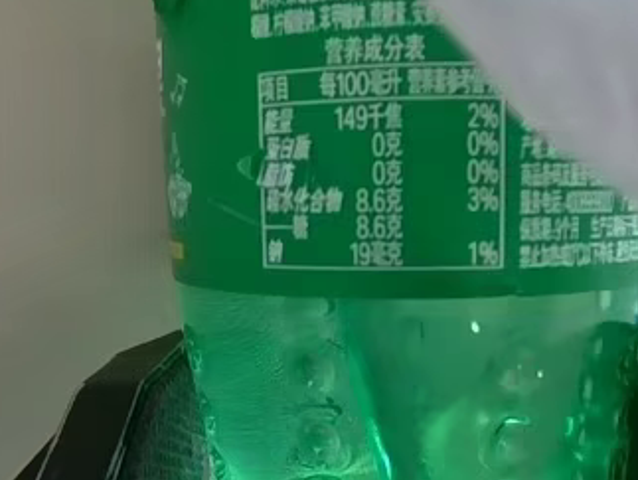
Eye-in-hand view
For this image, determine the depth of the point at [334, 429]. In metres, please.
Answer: In this image, the depth of the point at [334, 429] is roughly 0.080 metres.
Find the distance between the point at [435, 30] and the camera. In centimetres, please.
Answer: The range from the camera to the point at [435, 30] is 7.2 centimetres.
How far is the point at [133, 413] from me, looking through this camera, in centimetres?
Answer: The camera is separated from the point at [133, 413] by 7.4 centimetres.
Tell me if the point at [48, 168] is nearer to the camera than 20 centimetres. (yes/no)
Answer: Yes.
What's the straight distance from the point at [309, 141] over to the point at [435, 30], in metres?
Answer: The estimated distance from the point at [435, 30] to the point at [309, 141] is 0.015 metres.
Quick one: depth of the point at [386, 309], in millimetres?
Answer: The distance from the camera to the point at [386, 309] is 74 millimetres.
